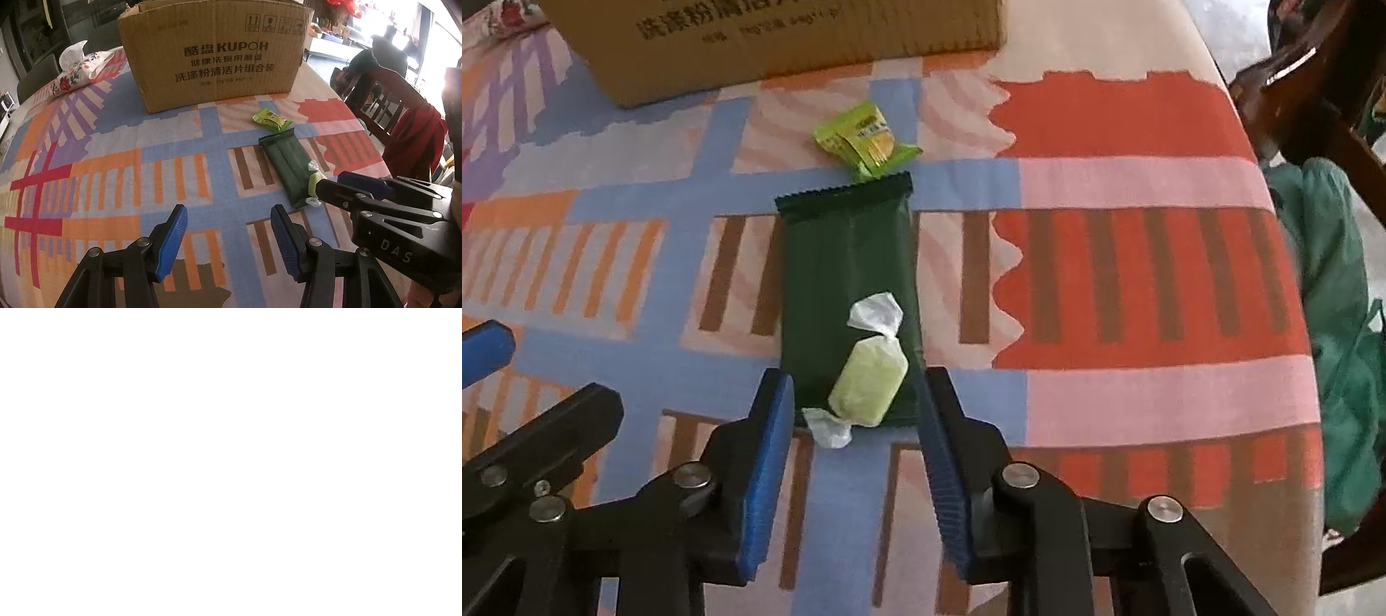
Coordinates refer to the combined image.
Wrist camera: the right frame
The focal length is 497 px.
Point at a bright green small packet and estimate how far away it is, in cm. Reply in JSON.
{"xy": [865, 142], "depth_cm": 19.5}
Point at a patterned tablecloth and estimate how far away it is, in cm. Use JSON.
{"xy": [1129, 194], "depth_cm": 16.7}
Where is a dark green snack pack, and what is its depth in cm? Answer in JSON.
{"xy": [847, 282], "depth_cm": 16.6}
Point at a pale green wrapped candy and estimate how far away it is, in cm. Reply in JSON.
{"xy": [868, 375], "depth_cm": 14.0}
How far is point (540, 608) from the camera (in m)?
0.04
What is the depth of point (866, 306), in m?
0.15
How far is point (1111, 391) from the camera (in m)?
0.14
